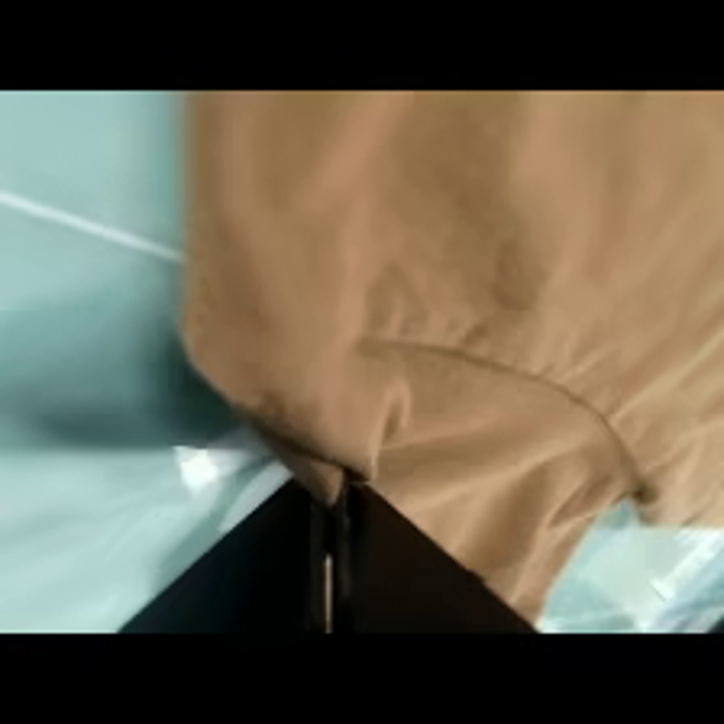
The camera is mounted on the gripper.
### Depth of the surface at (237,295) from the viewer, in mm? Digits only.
136

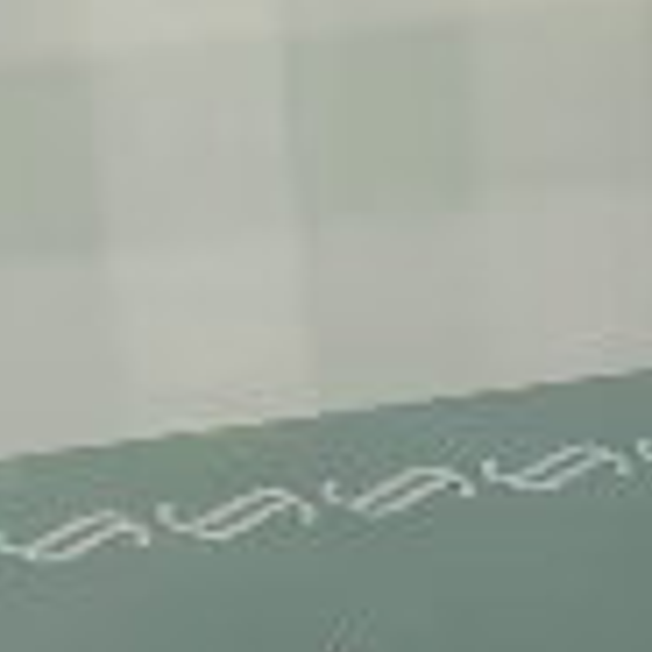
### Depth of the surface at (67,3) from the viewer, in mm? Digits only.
350

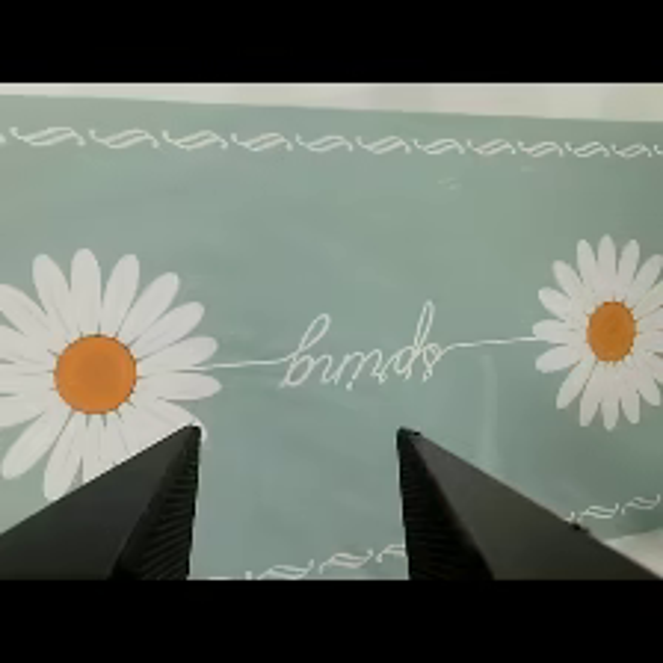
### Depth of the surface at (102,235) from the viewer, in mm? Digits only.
342

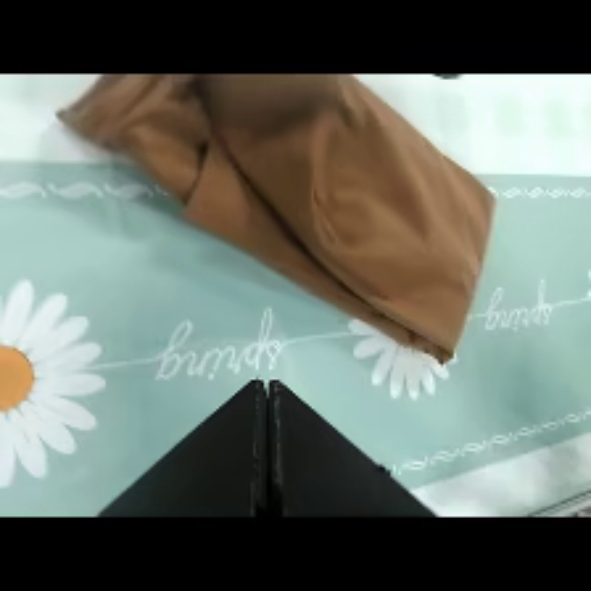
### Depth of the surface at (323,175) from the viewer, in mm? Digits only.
465

